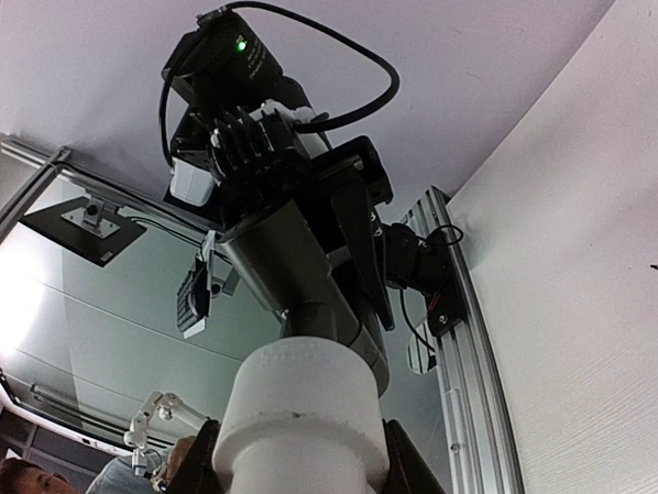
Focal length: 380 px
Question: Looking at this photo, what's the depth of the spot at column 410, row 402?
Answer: Approximately 0.562 m

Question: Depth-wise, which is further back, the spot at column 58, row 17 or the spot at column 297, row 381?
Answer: The spot at column 58, row 17

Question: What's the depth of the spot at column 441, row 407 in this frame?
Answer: Approximately 0.496 m

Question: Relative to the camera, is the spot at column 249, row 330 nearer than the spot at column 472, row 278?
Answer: No

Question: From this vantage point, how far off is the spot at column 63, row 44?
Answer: Approximately 0.492 m

